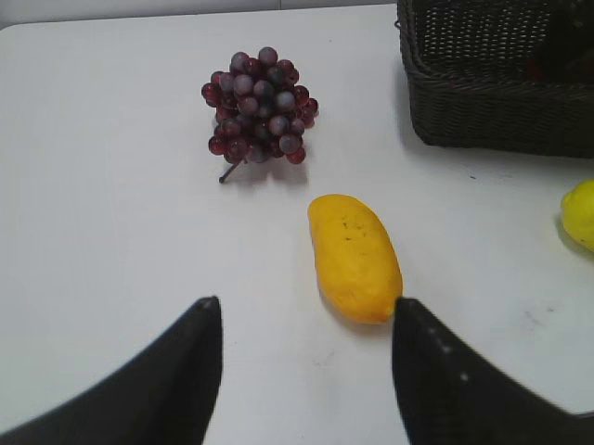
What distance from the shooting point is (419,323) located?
0.102 metres

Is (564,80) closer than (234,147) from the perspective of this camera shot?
No

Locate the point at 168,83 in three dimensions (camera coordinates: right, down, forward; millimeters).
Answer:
(-149, -143, 521)

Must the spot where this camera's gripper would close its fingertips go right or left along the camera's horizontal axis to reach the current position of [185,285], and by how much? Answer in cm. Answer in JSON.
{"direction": "left", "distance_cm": 9.3}

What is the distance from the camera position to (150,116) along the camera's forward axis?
484 millimetres

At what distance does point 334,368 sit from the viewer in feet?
1.080

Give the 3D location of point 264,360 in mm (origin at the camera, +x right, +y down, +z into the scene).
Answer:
(-25, 109, 329)

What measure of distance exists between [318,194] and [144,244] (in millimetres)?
162

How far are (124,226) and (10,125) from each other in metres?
0.187

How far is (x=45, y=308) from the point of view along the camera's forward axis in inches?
13.46

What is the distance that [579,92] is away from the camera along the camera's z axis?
15.31 inches

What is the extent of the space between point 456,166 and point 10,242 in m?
0.410

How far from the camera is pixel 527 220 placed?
0.426 m

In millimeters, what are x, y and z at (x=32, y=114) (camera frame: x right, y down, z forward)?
(-278, -99, 479)

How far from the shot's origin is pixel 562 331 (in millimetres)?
363

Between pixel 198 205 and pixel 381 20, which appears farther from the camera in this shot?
pixel 381 20

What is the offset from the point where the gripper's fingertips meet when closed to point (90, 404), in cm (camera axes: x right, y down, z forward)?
(-3.4, -0.2, -4.9)

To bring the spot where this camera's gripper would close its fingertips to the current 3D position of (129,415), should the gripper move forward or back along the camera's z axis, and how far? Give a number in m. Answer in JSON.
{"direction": "back", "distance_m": 0.052}

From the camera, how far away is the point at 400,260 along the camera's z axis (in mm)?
389

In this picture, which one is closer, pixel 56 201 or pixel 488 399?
pixel 488 399

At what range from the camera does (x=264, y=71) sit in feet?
1.306

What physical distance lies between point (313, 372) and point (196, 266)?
0.413 feet

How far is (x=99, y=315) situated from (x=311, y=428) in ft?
0.570

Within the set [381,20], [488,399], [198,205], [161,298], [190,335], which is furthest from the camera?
[381,20]

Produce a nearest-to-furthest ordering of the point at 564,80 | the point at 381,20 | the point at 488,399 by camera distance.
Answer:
the point at 488,399 → the point at 564,80 → the point at 381,20

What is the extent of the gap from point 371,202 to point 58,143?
31.3 centimetres

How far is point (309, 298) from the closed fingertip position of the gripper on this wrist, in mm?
244
